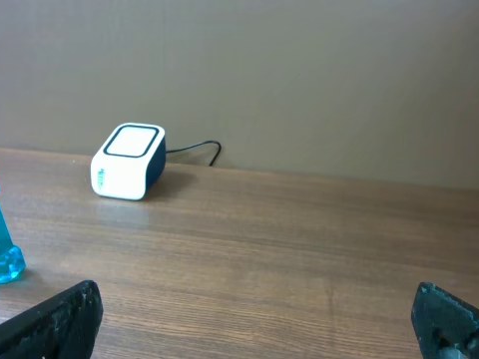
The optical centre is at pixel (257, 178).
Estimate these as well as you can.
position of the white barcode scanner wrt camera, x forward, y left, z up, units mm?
(494, 197, 27)
